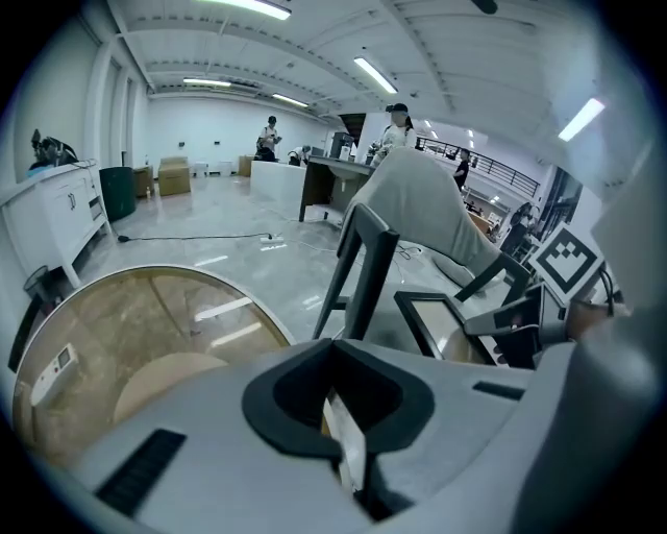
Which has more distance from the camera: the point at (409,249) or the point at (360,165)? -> point at (409,249)
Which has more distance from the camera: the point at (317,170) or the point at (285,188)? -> point at (285,188)
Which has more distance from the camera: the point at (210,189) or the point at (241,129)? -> point at (241,129)
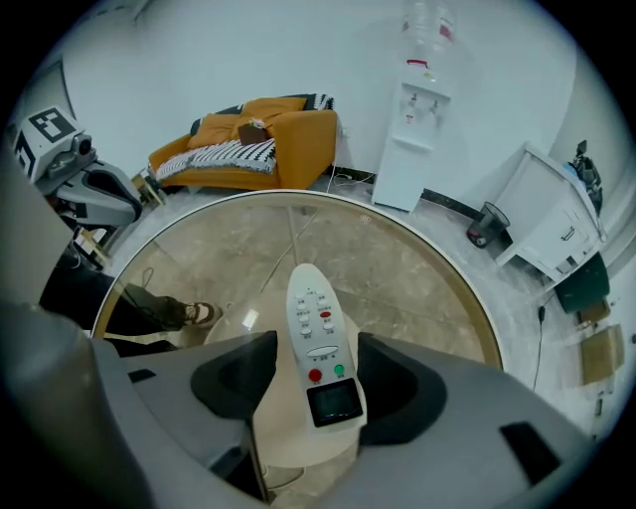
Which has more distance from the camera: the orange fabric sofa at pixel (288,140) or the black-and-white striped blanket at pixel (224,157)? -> black-and-white striped blanket
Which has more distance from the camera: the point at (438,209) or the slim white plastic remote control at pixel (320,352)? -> point at (438,209)
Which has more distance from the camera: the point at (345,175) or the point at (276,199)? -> point at (345,175)
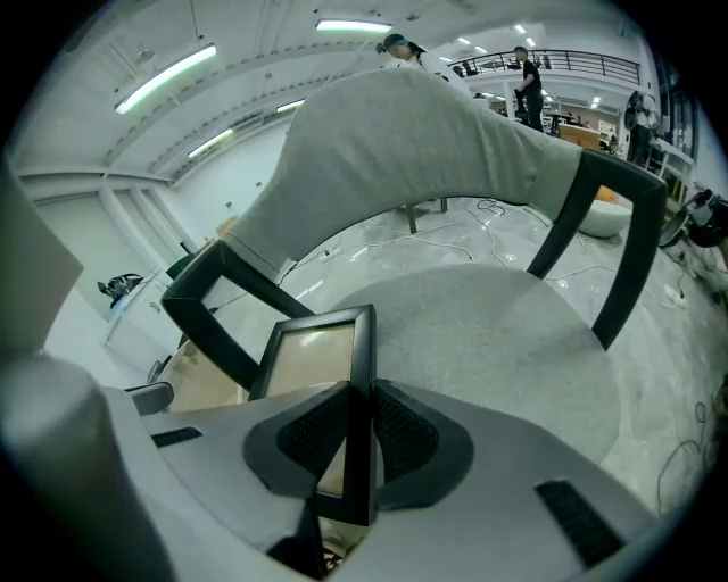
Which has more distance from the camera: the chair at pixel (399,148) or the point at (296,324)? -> chair at pixel (399,148)
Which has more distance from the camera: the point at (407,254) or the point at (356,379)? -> point at (407,254)
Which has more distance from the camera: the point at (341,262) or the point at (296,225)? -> point at (341,262)
